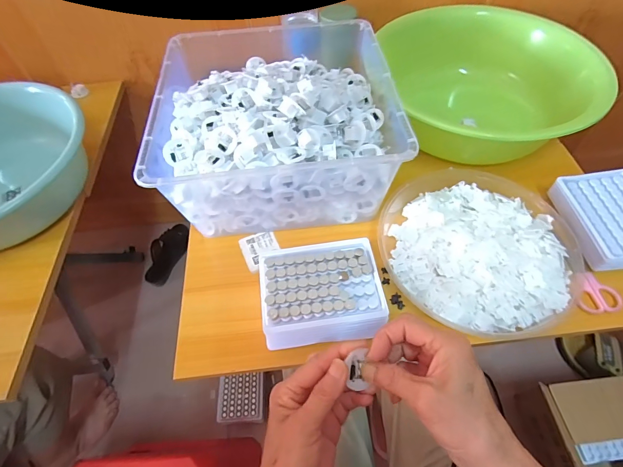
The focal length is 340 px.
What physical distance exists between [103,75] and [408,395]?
83.1 cm

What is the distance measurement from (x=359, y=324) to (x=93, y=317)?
0.862 metres

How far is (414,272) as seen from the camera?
1.391 feet

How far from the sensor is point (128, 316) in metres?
0.984

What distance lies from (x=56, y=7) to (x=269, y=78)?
1.651 feet

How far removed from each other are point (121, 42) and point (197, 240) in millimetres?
464

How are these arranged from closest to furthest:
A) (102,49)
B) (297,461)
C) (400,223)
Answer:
(297,461), (400,223), (102,49)

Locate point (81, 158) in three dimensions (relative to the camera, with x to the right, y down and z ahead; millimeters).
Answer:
(-351, -114, 519)

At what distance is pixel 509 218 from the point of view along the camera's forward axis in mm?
442

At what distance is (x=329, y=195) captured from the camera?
41.2 centimetres

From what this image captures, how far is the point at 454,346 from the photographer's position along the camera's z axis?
248mm

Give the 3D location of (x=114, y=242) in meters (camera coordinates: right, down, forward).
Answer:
(-0.568, 0.027, 0.980)

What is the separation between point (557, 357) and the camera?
0.839m

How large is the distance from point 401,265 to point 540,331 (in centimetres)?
16.3

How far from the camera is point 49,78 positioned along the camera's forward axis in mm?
719

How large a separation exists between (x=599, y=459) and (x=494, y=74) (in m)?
0.711

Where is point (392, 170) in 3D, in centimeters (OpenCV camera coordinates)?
(9.4, -7.4, 39.7)

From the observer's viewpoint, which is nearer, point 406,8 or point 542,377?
point 406,8

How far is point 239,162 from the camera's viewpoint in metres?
0.393

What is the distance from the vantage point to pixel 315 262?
386 mm

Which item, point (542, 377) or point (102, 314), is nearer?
point (542, 377)

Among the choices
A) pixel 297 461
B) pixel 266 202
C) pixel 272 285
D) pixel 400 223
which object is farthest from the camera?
pixel 400 223

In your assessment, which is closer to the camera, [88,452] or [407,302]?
[407,302]
